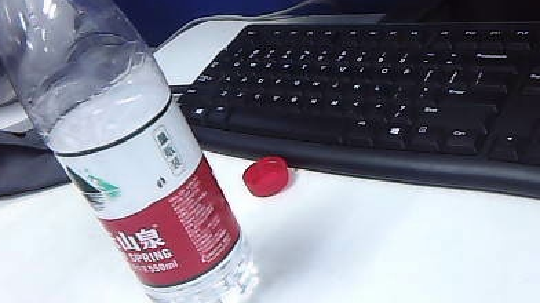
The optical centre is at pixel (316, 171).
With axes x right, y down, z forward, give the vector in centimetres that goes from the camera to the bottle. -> (-9.7, -3.7, 26.9)
